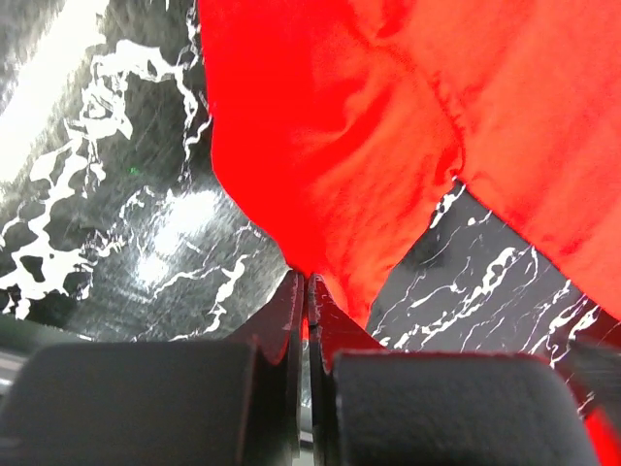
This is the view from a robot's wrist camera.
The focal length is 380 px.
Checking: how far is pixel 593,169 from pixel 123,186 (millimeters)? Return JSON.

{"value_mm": 342}

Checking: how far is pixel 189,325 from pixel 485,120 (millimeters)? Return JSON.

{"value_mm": 235}

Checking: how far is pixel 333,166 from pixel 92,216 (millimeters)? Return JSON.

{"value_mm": 132}

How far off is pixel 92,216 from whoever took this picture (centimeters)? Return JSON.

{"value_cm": 19.4}

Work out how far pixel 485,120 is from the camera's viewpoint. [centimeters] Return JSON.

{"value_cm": 24.9}

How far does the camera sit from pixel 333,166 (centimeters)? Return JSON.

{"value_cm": 22.0}

